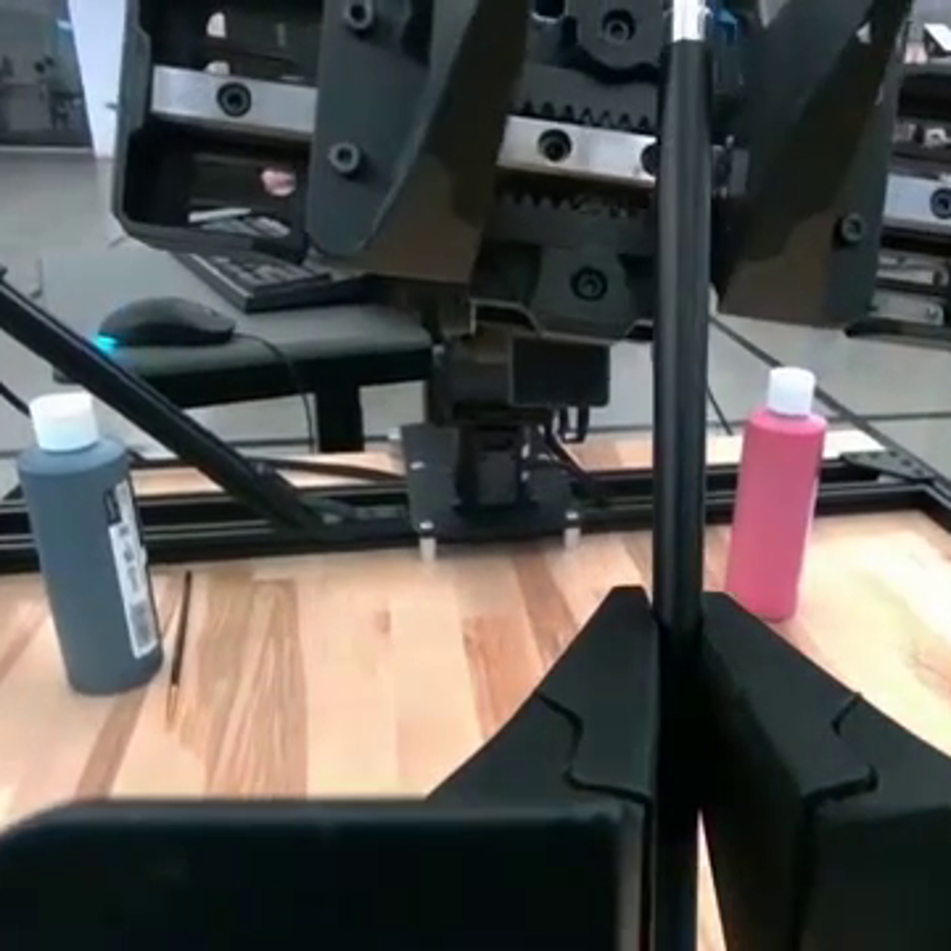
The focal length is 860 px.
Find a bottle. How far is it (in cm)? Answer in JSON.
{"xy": [75, 466], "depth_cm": 42.0}
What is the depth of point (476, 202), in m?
0.132
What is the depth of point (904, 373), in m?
4.086
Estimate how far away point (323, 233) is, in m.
0.149
